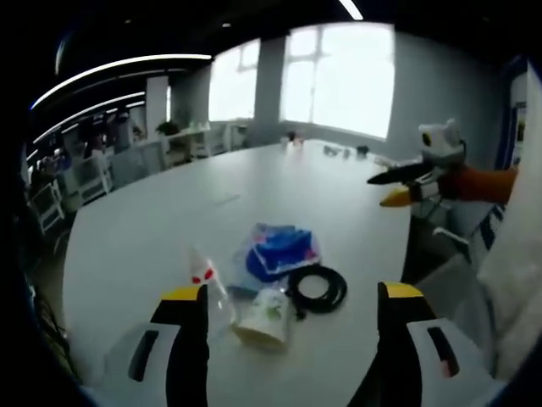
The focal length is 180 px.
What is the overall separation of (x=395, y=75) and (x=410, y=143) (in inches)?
35.92

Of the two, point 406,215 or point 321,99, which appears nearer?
point 406,215

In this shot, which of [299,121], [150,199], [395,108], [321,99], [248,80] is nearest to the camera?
[150,199]

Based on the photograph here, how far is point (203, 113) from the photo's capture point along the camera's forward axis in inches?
151.05

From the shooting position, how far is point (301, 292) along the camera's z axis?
312 millimetres

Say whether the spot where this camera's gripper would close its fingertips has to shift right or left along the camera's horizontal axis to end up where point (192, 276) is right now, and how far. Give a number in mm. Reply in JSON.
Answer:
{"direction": "left", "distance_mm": 160}

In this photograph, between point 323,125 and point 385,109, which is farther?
point 323,125

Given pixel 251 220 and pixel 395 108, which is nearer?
pixel 251 220

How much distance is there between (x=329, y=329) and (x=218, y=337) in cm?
18.2

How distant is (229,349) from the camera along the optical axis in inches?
7.94

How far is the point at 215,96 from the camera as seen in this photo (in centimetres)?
344.7

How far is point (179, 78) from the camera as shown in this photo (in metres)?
3.827

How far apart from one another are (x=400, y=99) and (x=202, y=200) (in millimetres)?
2341

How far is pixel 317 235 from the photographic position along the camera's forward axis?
1.546ft

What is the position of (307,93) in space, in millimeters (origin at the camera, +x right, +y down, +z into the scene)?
(302, -1746, 2315)

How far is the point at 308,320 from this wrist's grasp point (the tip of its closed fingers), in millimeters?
199

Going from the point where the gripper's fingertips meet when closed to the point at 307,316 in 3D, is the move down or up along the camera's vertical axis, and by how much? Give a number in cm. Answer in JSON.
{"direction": "down", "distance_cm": 13.4}

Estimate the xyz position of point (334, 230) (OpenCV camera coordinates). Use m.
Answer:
(0.130, 0.059, 0.494)

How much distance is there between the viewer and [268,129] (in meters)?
2.961

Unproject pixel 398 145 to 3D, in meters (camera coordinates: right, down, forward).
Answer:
(1.379, -0.793, 1.838)

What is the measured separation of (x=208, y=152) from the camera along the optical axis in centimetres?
252.0

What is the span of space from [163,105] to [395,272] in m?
6.171

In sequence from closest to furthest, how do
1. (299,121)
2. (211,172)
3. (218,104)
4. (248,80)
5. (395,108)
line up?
(211,172) → (395,108) → (299,121) → (248,80) → (218,104)

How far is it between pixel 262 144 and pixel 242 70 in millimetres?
1699

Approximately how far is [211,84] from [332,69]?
3138 millimetres

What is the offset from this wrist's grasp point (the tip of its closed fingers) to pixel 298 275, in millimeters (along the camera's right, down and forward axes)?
(24, 82, 215)

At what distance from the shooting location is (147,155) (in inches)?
38.36
